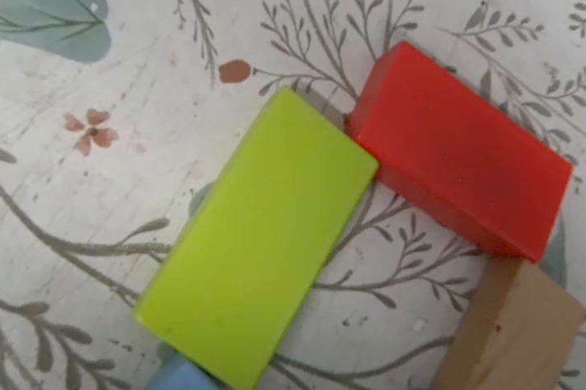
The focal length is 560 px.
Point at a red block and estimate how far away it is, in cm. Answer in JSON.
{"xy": [463, 161], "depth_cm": 14.4}
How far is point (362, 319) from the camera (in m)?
0.147
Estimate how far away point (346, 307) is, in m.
0.146
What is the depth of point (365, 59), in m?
0.155
